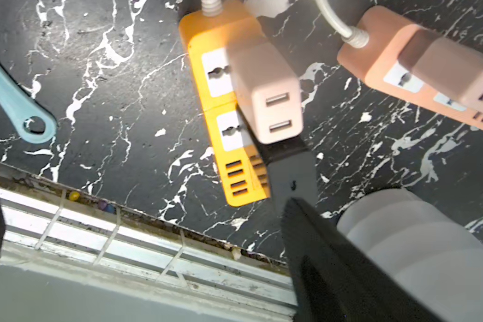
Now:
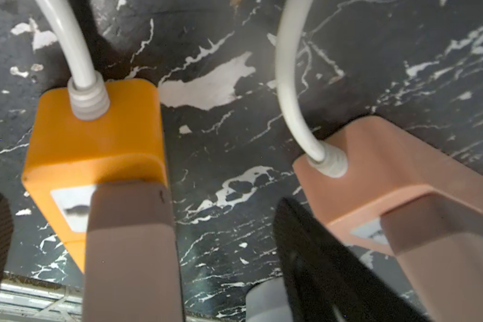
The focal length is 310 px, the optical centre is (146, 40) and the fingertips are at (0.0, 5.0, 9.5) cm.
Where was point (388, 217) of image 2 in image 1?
[401, 55]
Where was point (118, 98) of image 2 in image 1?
[226, 6]
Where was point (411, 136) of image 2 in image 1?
[408, 17]
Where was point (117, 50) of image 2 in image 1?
out of view
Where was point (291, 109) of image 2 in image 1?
[323, 5]
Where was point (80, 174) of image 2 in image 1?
[217, 39]
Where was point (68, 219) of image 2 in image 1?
[210, 83]
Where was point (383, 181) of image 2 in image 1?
[390, 32]
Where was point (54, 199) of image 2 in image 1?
[202, 64]
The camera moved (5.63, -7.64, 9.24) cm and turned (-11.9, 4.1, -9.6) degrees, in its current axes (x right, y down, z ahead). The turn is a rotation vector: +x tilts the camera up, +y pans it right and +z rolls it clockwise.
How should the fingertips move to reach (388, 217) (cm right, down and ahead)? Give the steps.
Same point in image 1: (401, 55)
Lens distortion: small
Corrected for the turn = (401, 55) rotated by (11.9, -4.1, 9.6) degrees = (365, 30)
Disparity in y = 30 − 217 = -187 px
Pixels from centre = 30 − 40 = -10 px
Depth = (focal length × move down − pixels from centre × move ahead) ÷ disparity = (310 × (-7.64) − (-10) × 9.24) ÷ (-187) = (-2368.4 − (-92.4)) ÷ (-187) = -2276 ÷ (-187) = 12.2 cm
Right of the camera ≈ 9.6 cm
Down from the camera ≈ 6.6 cm
From the fingertips = (right, down, depth) − fingertips = (9.6, 6.6, 12.2) − (0.0, 5.0, 9.5) = (9.6, 1.6, 2.7) cm
Would the fingertips close on that exact spot? no
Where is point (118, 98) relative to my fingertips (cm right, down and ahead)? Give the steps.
Same point in image 1: (226, 6)
Lens distortion: small
Corrected for the turn = (226, 6) rotated by (11.9, -4.1, 9.6) degrees = (216, -48)
Disparity in y = -48 − 98 = -146 px
Pixels from centre = -48 − 40 = -88 px
Depth = (focal length × move down − pixels from centre × move ahead) ÷ disparity = (310 × (-7.64) − (-88) × 9.24) ÷ (-146) = (-2368.4 − (-813.12)) ÷ (-146) = -1555.28 ÷ (-146) = 10.7 cm
Right of the camera = (x − centre x) × depth ÷ focal length = (118 − 146) × 10.7 ÷ 310 = -1.0 cm
Down from the camera = (y − centre y) × depth ÷ focal length = (98 − 40) × 10.7 ÷ 310 = 2.0 cm
From the fingertips = (right, down, depth) − fingertips = (-1.0, 2.0, 10.7) − (0.0, 5.0, 9.5) = (-1.0, -3.0, 1.2) cm
Would the fingertips close on that exact spot? no
